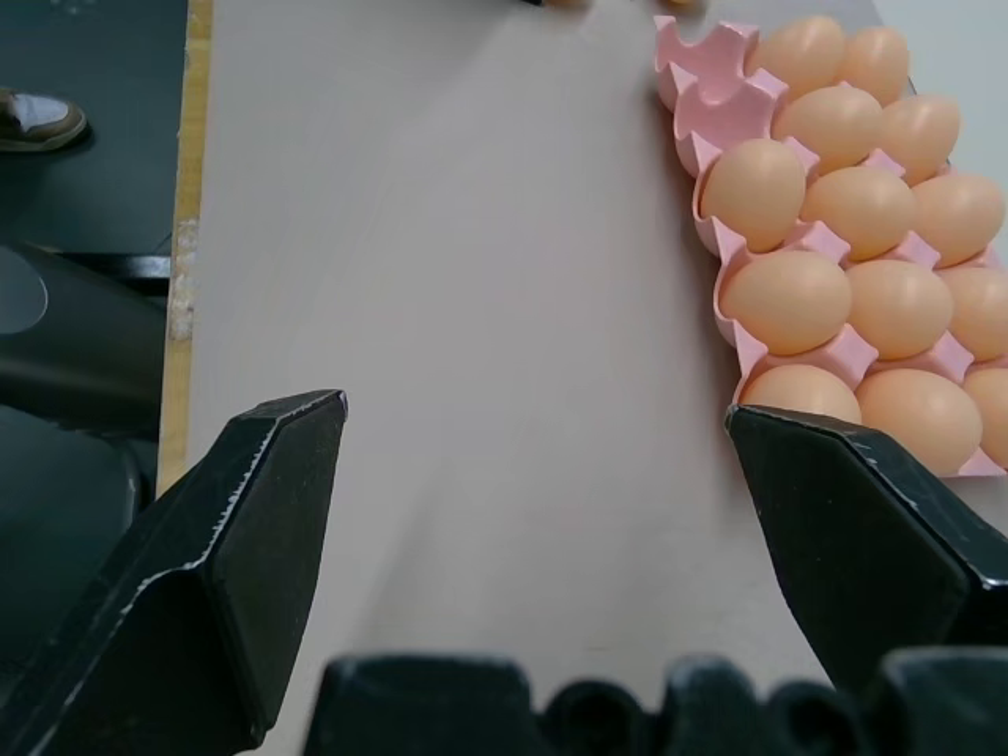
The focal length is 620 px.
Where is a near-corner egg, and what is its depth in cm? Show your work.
Position in the image: (789, 298)
Endpoints: (748, 264), (835, 334)
Apparent span = √((835 − 748)² + (334 − 264)²) = 112 px
True span ≈ 4.0 cm
Depth = focal length × true span ÷ apparent span = 620 × 4.0 ÷ 112 = 22.1 cm
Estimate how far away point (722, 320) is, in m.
0.24
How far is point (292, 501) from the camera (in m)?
0.08
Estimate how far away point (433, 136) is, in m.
0.28
